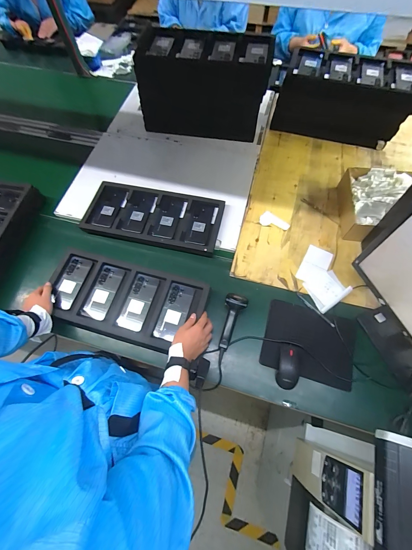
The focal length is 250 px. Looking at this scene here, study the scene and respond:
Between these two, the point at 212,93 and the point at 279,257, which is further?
the point at 212,93

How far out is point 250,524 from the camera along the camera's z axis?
1.140 meters

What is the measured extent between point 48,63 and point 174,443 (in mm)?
2048

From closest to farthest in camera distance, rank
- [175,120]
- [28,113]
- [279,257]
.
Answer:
[279,257] → [175,120] → [28,113]

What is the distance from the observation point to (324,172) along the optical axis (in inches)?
39.59

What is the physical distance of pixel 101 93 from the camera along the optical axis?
1.439m

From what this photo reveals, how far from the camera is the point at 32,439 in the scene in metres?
0.219

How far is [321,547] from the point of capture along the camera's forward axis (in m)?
0.489

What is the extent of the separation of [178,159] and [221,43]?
1.429 feet

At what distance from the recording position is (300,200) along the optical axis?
941 millimetres

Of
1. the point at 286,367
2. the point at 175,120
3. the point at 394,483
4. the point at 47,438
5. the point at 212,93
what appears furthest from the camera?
the point at 175,120

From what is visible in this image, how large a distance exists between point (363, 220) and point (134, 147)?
3.245ft

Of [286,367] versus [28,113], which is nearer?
[286,367]

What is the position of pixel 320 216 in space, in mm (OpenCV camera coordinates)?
(416, -215, 908)

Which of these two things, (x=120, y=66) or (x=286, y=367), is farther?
(x=120, y=66)

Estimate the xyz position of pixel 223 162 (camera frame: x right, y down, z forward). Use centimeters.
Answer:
(7.4, -47.3, 103.9)

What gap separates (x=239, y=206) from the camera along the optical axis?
0.919 meters

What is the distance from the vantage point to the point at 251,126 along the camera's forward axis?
1.016 m

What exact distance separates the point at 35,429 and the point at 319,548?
23.92 inches

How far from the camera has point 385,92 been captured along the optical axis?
87.0 centimetres

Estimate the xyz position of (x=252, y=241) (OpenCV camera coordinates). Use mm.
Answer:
(163, -118, 871)

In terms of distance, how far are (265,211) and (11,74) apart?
180.4 centimetres

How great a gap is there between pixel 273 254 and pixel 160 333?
0.460m
